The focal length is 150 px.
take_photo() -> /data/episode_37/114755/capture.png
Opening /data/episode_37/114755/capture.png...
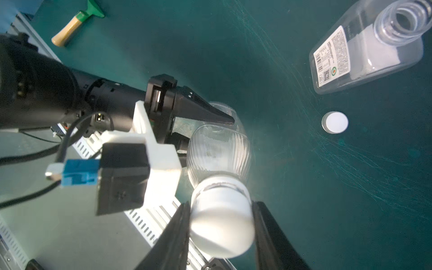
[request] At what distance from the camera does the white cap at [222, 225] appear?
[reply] 3.3 inches
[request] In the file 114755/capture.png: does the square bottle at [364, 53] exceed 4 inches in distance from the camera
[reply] Yes
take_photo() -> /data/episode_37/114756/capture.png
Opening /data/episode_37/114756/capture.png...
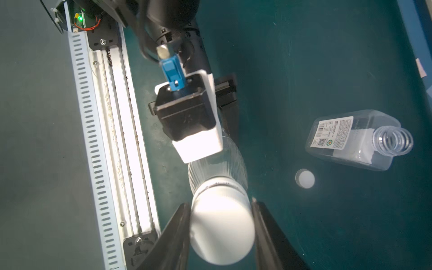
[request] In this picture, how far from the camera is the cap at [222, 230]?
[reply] 3.4 inches
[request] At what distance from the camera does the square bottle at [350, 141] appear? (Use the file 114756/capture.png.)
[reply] 9.9 inches
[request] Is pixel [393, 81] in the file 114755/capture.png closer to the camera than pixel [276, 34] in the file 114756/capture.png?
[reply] Yes
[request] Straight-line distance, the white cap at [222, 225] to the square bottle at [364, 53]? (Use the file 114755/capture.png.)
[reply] 9.0 inches
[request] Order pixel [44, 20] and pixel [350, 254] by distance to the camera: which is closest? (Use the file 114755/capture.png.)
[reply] Pixel [350, 254]
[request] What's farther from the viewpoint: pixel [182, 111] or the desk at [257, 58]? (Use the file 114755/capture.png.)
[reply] The desk at [257, 58]
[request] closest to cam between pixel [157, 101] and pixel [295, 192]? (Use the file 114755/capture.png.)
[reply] Pixel [157, 101]
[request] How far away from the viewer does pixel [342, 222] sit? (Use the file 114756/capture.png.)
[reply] 14.0 inches
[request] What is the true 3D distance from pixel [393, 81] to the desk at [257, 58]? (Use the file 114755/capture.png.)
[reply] 9.9 inches
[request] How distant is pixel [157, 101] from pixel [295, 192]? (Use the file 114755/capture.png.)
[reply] 12.3 inches
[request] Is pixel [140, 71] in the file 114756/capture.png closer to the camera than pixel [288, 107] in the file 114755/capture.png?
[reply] No
